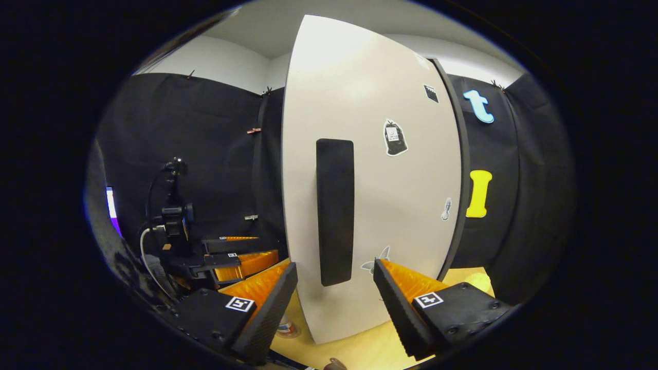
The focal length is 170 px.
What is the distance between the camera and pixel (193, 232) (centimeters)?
79.0 centimeters

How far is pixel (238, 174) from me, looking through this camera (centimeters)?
96.7 centimeters

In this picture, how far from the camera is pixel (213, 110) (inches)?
30.4 inches

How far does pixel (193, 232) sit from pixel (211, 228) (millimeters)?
152 millimeters

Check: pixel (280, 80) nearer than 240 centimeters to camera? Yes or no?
Yes

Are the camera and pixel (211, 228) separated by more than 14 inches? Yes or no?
Yes

